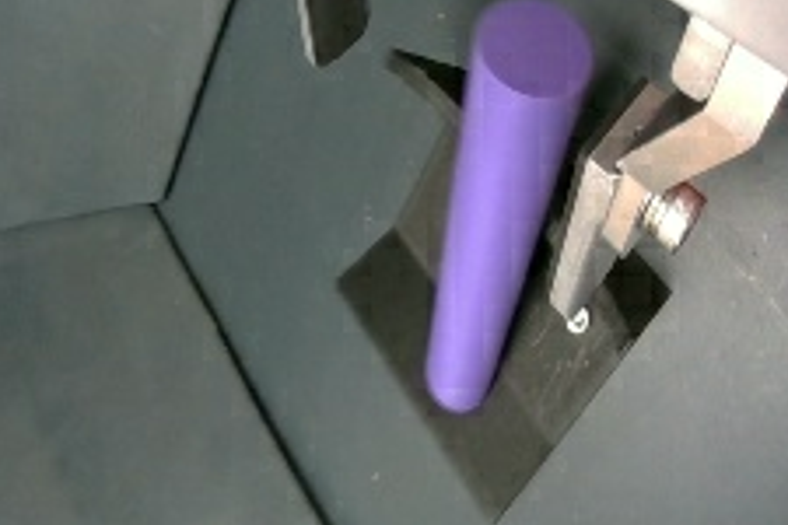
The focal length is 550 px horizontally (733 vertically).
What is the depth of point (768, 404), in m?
0.217
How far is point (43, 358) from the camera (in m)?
0.391
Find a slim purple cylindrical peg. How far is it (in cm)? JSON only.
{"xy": [530, 64], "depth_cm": 14.5}
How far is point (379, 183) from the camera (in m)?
0.313
